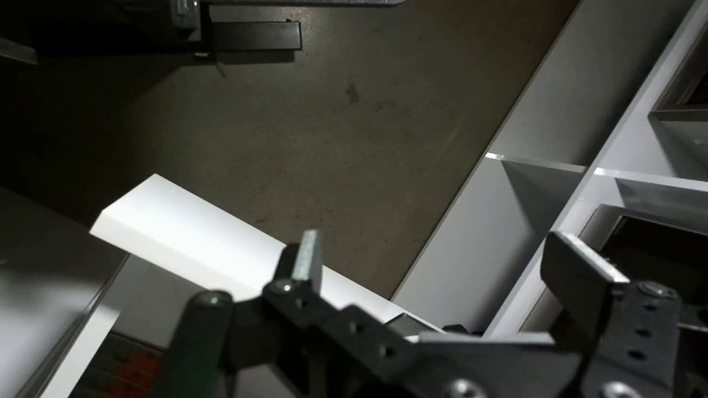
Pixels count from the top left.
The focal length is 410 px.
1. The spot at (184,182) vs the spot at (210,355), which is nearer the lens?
The spot at (210,355).
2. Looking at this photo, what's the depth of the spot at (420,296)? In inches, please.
~43.1 inches.
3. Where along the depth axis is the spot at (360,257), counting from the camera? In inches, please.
~45.7 inches.
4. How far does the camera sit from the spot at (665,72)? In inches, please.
~31.3 inches.
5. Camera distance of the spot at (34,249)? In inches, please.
~32.0 inches.
